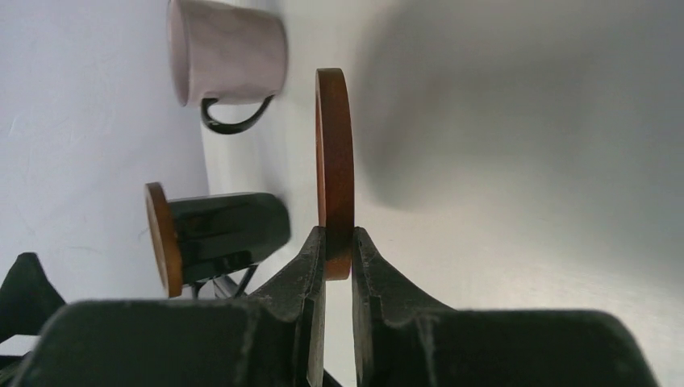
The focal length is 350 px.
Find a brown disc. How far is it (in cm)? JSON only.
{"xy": [333, 120], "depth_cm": 13.2}
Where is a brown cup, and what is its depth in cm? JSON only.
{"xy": [227, 38], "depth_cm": 27.4}
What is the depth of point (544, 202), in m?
0.14
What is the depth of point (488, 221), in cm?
16.7
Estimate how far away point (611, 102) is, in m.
0.12
